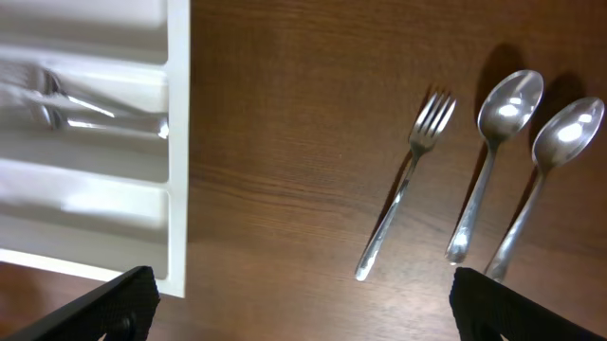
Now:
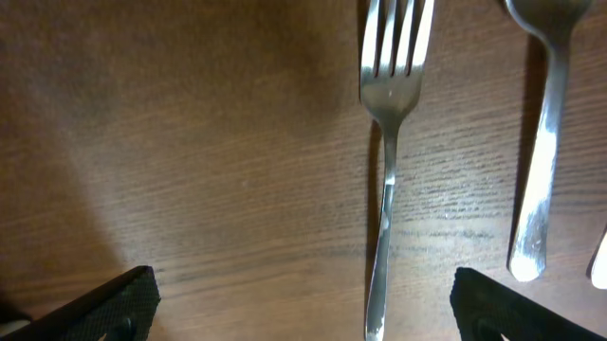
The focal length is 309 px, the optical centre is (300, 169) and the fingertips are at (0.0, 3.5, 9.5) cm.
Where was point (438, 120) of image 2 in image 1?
[437, 161]
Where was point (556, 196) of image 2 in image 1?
[477, 221]
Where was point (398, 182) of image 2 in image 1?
[410, 184]
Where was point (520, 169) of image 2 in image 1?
[465, 200]
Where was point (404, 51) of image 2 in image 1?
[433, 127]
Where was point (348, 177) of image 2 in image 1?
[388, 172]
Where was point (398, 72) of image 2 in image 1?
[428, 134]
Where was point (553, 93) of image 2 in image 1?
[485, 170]
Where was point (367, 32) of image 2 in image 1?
[422, 113]
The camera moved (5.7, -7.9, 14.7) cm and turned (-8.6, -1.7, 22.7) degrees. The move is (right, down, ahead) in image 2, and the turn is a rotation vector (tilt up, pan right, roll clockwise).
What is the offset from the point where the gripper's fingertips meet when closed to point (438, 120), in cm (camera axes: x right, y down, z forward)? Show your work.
Same point in image 1: (437, 161)
Lens distortion: small
Without the rotation = (437, 161) rotated by (8.6, 1.7, -22.7) degrees = (428, 58)
Shift in y = 58 - 120 = -62 px
Pixels from centre = 58 - 169 = -111 px
Depth = (focal length * move down - pixels from centre * move ahead) / shift = (309 * (-7.9) - (-111) * 14.7) / (-62) = (-2441.1 - (-1631.7)) / (-62) = -809.4 / (-62) = 13.1 cm
Right of the camera = (x - centre x) * depth / focal length = (438 - 300) * 13.1 / 309 = 5.9 cm
Down from the camera = (y - centre y) * depth / focal length = (120 - 169) * 13.1 / 309 = -2.1 cm
Offset = (right, down, depth) - fingertips = (5.9, -2.1, 13.1) - (0.0, 3.5, 9.5) = (5.9, -5.6, 3.6) cm
Between the fingers? no
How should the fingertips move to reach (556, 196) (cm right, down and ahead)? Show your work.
Same point in image 1: (477, 221)
Lens distortion: small
Without the rotation = (477, 221) rotated by (8.6, 1.7, -22.7) degrees = (487, 101)
Shift in y = 101 - 196 = -95 px
Pixels from centre = 101 - 169 = -68 px
Depth = (focal length * move down - pixels from centre * move ahead) / shift = (309 * (-7.9) - (-68) * 14.7) / (-95) = (-2441.1 - (-999.6)) / (-95) = -1441.5 / (-95) = 15.2 cm
Right of the camera: about 12.8 cm
Down from the camera: about 1.4 cm
Offset = (right, down, depth) - fingertips = (12.8, 1.4, 15.2) - (0.0, 3.5, 9.5) = (12.8, -2.1, 5.7) cm
Between the fingers? no
